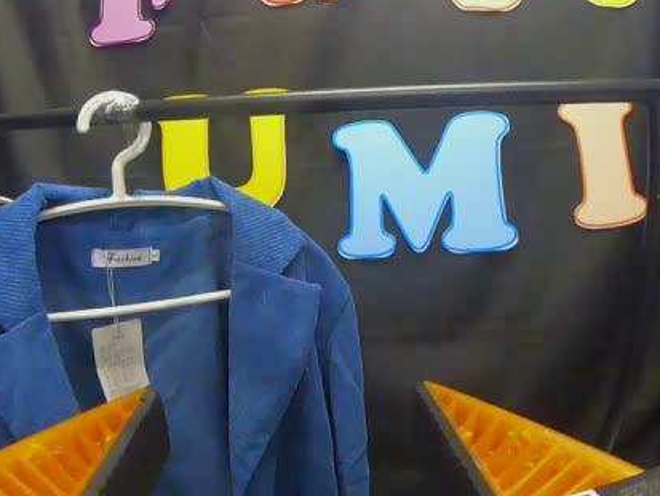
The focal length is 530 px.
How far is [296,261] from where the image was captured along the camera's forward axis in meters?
0.432

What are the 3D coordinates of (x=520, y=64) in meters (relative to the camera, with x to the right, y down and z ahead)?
(0.393, -0.402, 0.923)

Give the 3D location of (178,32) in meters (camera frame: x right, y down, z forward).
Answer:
(-0.329, -0.521, 0.983)

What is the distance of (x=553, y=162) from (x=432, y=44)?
364 millimetres

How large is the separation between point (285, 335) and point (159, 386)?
12.2cm

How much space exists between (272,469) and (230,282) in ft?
0.717

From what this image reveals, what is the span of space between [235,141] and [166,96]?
7.45 inches

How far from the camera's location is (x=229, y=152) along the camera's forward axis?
102.8 centimetres

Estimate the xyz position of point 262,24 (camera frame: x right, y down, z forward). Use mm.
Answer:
(-138, -526, 973)

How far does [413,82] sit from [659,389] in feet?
3.148

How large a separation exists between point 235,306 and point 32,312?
0.525ft

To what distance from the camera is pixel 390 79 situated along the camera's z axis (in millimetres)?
967

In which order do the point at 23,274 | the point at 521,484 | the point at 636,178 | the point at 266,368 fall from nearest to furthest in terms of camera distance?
1. the point at 521,484
2. the point at 23,274
3. the point at 266,368
4. the point at 636,178

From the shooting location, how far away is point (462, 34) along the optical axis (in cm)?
93.3

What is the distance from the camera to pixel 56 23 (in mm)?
977

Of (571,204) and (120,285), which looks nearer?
(120,285)

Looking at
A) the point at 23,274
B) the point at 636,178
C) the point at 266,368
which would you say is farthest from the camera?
the point at 636,178

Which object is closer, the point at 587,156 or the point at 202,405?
the point at 202,405

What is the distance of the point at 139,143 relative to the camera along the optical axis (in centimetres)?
36.1

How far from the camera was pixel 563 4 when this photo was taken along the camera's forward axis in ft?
2.910

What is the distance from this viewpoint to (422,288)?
97.8cm

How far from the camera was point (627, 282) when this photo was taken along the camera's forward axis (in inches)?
36.81

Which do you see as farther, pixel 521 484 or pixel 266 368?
pixel 266 368
